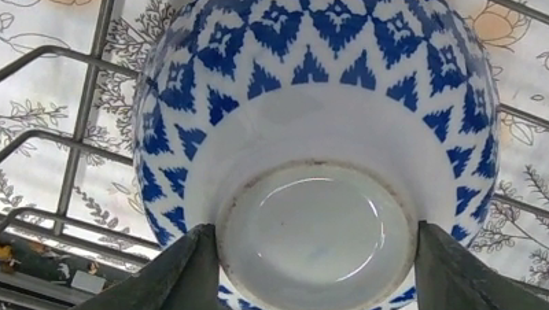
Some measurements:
distance camera to point (405,259) (millimeters): 140
point (239,199) distance from point (389,184) (millimeters): 34
range point (405,259) to point (457,218) (millimeters): 25
